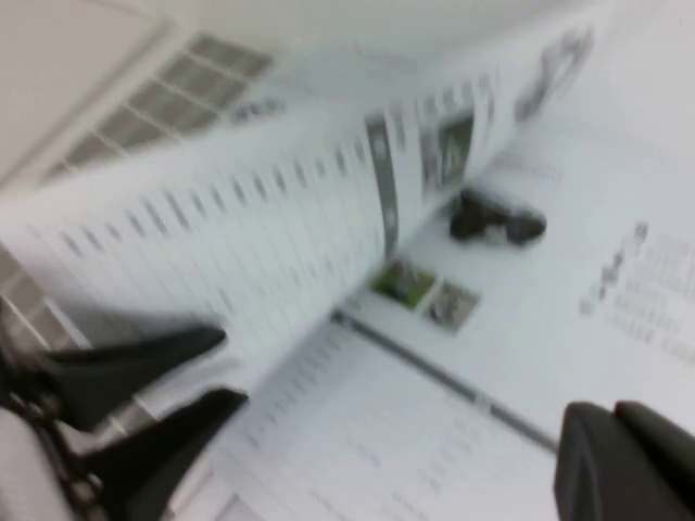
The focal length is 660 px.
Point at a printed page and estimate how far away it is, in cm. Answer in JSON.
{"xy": [548, 322], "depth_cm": 36.0}
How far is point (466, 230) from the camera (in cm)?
40.1
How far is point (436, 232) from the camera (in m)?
0.424
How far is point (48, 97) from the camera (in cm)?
69.4
